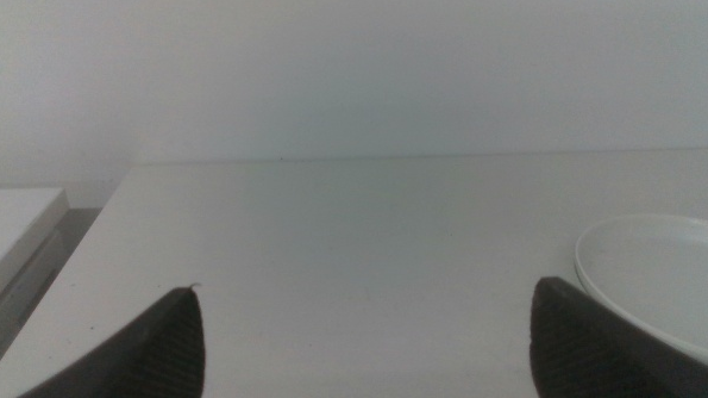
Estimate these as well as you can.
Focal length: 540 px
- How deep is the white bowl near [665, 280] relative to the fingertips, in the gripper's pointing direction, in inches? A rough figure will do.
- It's 10 in.
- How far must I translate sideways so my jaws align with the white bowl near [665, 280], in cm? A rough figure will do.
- Best guess: 24 cm to the right.
